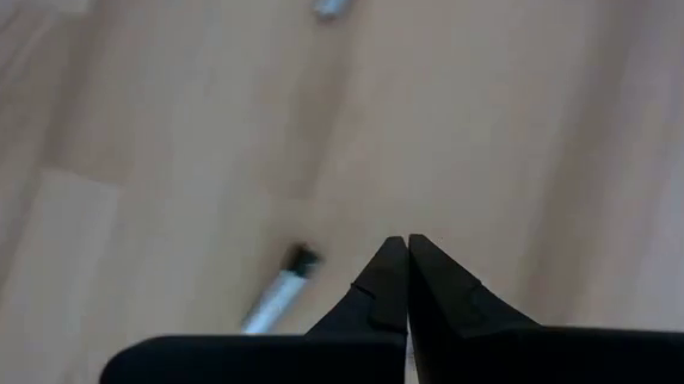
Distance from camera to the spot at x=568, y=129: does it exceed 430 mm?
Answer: Nope
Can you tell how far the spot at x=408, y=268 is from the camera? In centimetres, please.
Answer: 8.5 cm
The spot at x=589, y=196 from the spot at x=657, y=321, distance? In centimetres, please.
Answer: 6.9 cm
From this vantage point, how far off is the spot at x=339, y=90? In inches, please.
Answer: 7.7 in
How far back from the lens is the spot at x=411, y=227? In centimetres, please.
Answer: 19.1 cm
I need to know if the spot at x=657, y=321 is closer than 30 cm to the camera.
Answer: Yep
